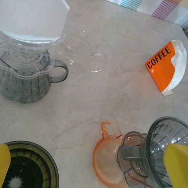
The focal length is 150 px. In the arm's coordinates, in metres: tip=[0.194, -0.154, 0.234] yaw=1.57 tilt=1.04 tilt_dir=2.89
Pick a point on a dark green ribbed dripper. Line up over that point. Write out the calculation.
Dark green ribbed dripper: at (29, 168)
Going straight down, the gripper lands at: (42, 171)
Error right in the image ≈ -0.016 m
Error up in the image ≈ 0.004 m
Image right, in the arm's axes = (cos(yaw), sin(yaw)) = (cos(1.57), sin(1.57)) = (0.001, 1.000)
Image up, in the arm's axes = (-sin(yaw), cos(yaw)) = (-1.000, 0.001)
Move = error right · image right + error up · image up = -0.016 · (0.001, 1.000) + 0.004 · (-1.000, 0.001) = (-0.004, -0.016) m
Goal = tip + move = (0.194, -0.154) + (-0.004, -0.016) = (0.190, -0.170) m
Distance to move = √((-0.004)² + (-0.016)²) = 0.016 m
Already lined up (within 0.02 m)? 0.016 < 0.02, so yes
